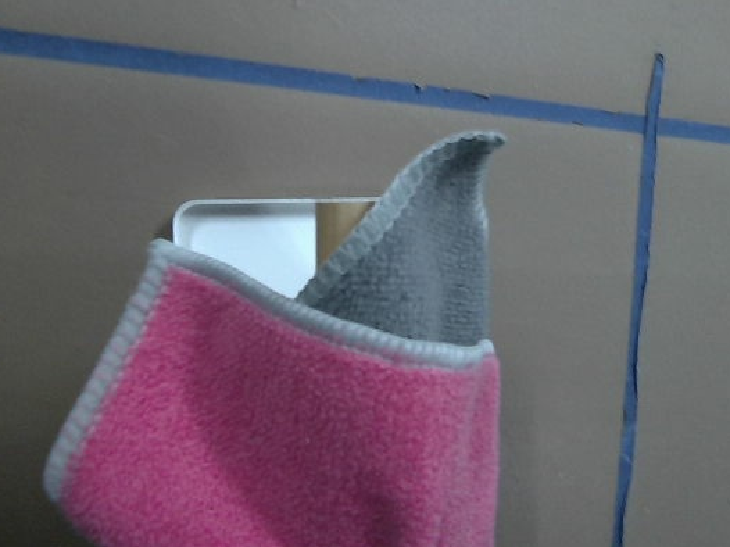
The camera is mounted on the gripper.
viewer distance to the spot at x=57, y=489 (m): 0.157
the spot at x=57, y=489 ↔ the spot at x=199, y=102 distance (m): 0.167
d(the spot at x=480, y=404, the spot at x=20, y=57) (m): 0.217
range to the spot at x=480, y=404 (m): 0.163
